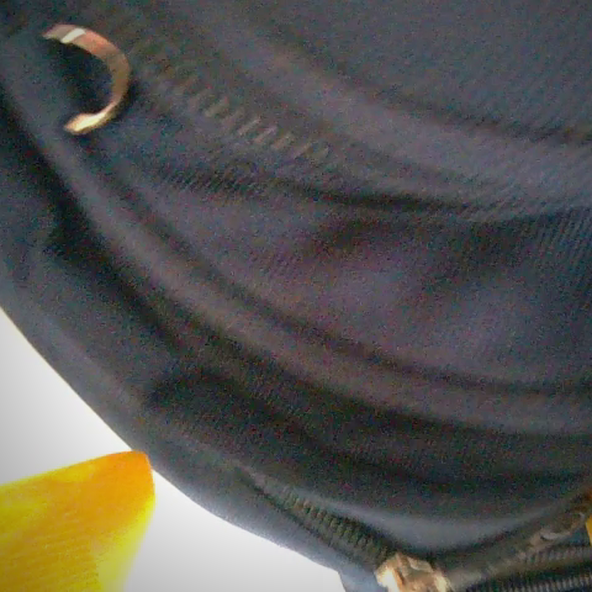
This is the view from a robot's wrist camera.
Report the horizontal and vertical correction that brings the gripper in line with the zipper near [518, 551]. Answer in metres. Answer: right: 0.029 m, then down: 0.012 m
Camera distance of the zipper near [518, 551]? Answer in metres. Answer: 0.092 m
